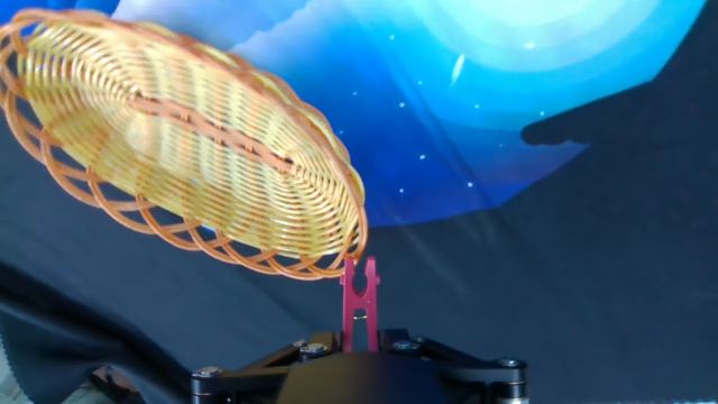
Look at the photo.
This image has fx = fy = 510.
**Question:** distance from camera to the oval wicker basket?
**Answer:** 306 millimetres

